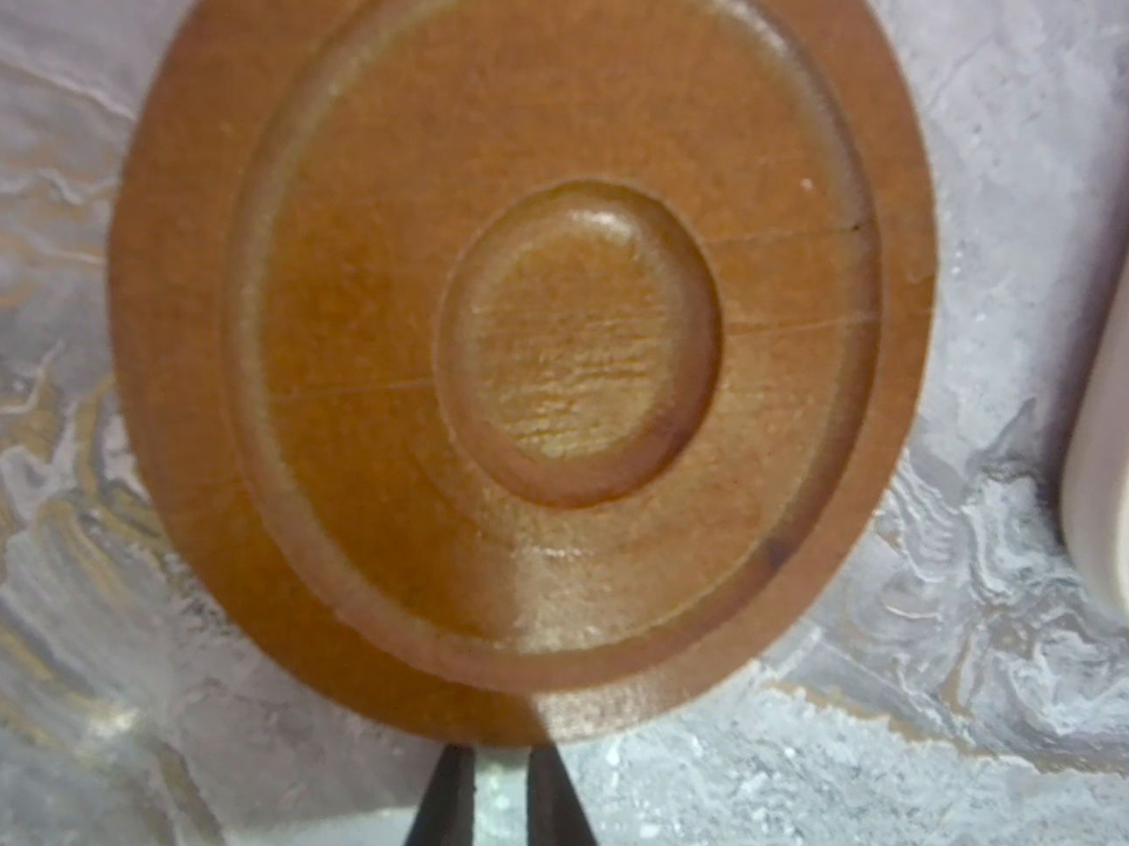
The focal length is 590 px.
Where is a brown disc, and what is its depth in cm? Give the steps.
Pixel: (516, 321)
Endpoints: (113, 333), (928, 333)
Apparent size = 928 - 113 = 815 px
Physical size ≈ 10.9 cm
Distance from the camera = focal length × physical size / apparent size = 590 × 10.9 / 815 = 7.9 cm
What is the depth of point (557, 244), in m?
0.075
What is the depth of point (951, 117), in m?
0.095
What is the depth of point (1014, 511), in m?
0.118
